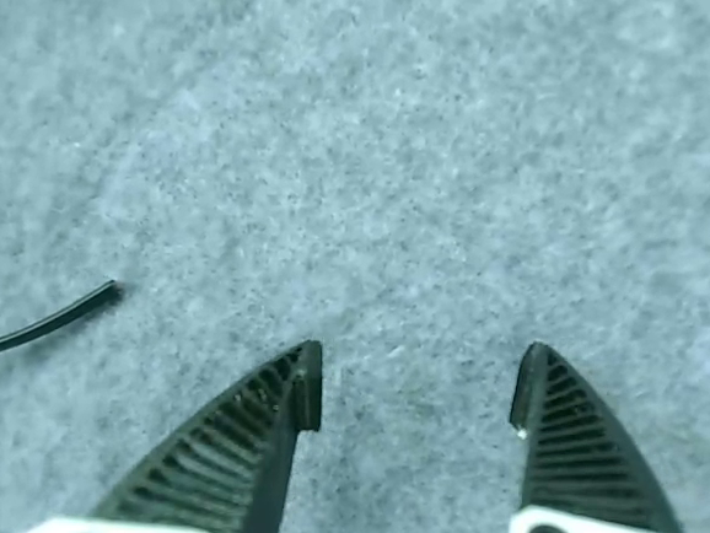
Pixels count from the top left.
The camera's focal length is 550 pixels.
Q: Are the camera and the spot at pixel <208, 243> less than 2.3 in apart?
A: no
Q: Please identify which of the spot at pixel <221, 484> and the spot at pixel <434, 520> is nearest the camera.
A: The spot at pixel <221, 484>, it seems.
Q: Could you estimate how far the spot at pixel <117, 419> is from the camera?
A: It's 5.7 in away.
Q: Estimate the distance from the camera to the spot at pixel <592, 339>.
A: About 4.8 in.
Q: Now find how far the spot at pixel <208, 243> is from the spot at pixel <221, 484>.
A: Close to 2.8 in.
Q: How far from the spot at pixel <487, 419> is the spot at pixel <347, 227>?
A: About 2.2 in, straight-line.
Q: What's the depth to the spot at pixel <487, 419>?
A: It's roughly 5.0 in from the lens.
